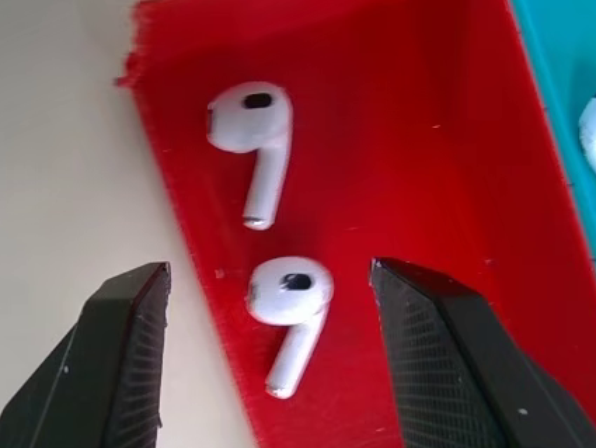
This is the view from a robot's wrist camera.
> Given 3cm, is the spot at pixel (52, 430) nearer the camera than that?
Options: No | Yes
No
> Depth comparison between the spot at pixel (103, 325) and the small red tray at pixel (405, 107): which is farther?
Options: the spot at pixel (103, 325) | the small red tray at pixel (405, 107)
the small red tray at pixel (405, 107)
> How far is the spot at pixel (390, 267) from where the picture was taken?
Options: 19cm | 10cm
10cm
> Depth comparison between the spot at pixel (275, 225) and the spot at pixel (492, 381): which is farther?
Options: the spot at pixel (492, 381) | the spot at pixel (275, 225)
the spot at pixel (275, 225)
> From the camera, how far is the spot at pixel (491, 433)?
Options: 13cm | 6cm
6cm
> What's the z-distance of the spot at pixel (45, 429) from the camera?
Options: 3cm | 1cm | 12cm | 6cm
6cm
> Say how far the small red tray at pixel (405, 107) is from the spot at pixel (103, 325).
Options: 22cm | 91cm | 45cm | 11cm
11cm
